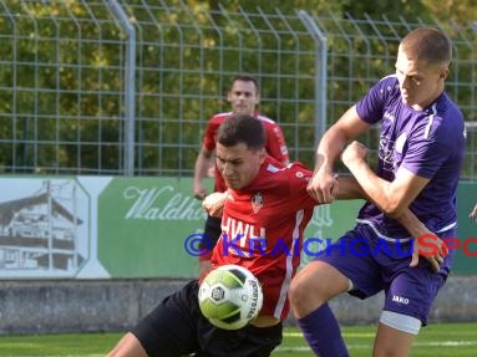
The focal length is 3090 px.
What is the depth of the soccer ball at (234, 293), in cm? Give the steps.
Edge pixels: (197, 297), (263, 297)
Actual size ≈ 28.9 cm
Size in pixels = 263 - 197 = 66 px
Distance from the camera = focal length · actual size / size in pixels = 3090 · 28.9 / 66 = 1353.0 cm
